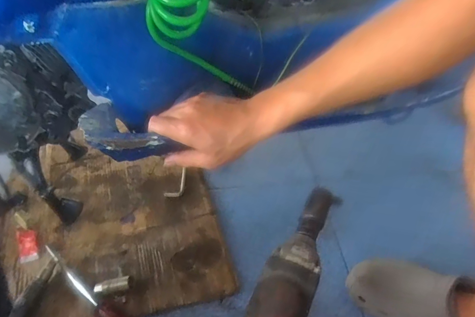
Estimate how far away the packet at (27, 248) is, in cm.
66.3
